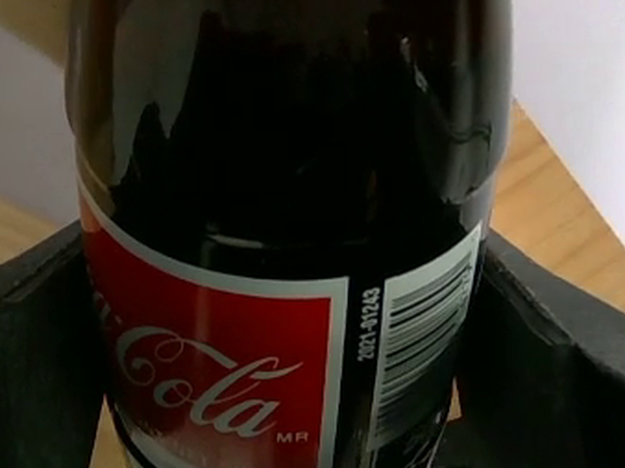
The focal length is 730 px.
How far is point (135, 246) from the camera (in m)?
0.09
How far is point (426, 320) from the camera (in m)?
0.10
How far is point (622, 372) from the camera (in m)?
0.07
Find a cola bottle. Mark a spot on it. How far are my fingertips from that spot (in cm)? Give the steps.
Where the fingertips would meet: pixel (286, 222), depth ≈ 14.9 cm
Cola bottle: pixel (291, 56), depth ≈ 7.8 cm
Forward = object depth − fingertip depth = 7.8 − 14.9 = -7.1 cm
Right of the fingertips ≈ 0.3 cm
Down from the fingertips ≈ -2.6 cm
Distance = √(forward² + right² + down²) = √((-7.1)² + 0.3² + (-2.6)²) = 7.6 cm
